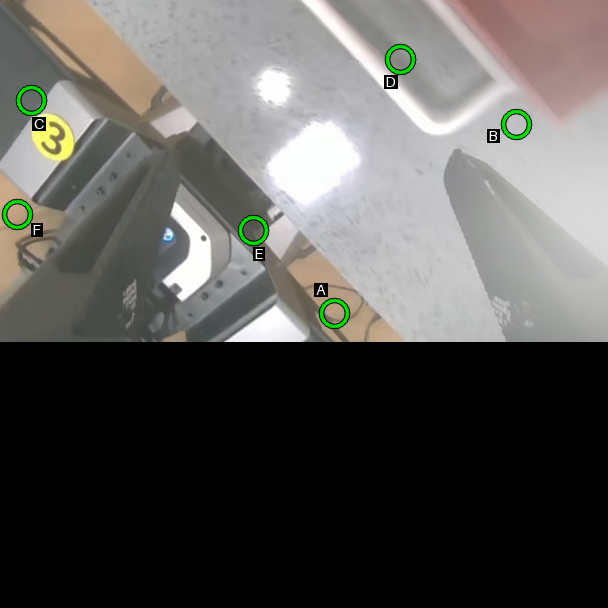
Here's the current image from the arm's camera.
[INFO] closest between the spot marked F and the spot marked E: the spot marked E
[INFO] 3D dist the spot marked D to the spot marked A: 122.8cm
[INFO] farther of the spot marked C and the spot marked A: the spot marked A
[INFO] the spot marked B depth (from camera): 25.7cm
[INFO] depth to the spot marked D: 25.8cm
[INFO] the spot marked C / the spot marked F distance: 148.3cm
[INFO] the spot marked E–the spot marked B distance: 28.6cm
